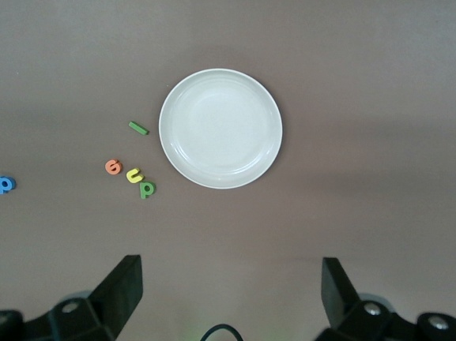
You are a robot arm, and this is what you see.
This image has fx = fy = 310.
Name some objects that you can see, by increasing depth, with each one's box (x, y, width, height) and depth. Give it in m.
- white plate: [159, 69, 123, 120]; 0.511 m
- orange letter: [105, 159, 17, 15]; 0.533 m

